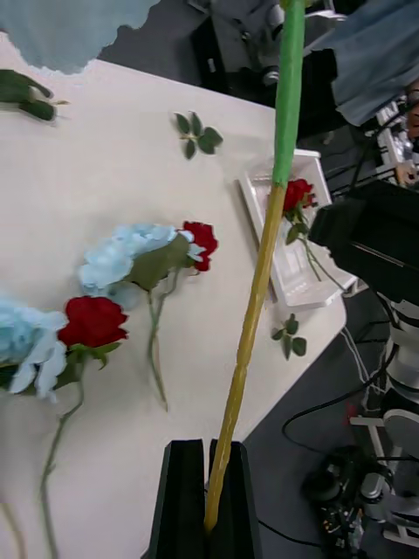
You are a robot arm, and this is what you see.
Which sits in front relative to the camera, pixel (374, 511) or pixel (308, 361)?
That would be pixel (308, 361).
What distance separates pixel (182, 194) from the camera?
I'd say 2.2 feet.
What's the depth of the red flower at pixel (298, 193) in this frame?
It's 2.8 feet away.
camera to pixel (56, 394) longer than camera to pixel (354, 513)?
no
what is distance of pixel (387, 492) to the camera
It's 6.8 feet away.
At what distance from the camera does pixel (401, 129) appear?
The depth is 8.6 feet.
